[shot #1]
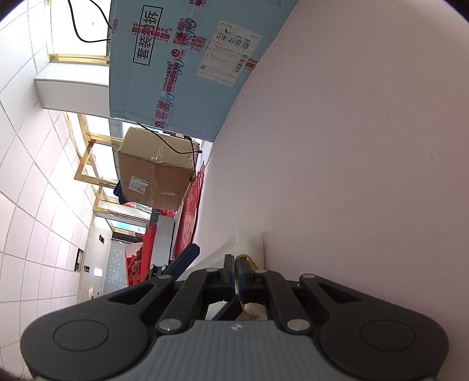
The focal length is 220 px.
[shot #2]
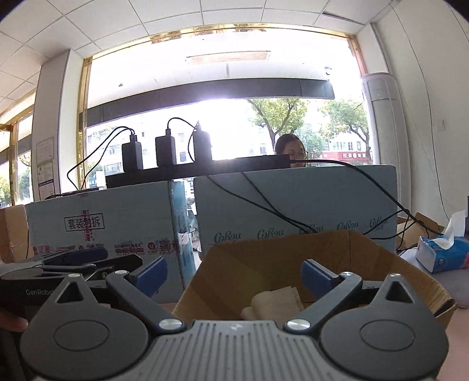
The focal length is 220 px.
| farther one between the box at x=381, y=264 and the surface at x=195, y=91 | surface at x=195, y=91 |
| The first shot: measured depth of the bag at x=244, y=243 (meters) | 0.189 |
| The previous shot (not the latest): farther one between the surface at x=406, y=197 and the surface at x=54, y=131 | surface at x=54, y=131 |
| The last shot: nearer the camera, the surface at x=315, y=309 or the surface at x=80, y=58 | surface at x=315, y=309 |
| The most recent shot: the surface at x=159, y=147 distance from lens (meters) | 0.421 |
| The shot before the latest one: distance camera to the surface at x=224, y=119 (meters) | 0.464 |
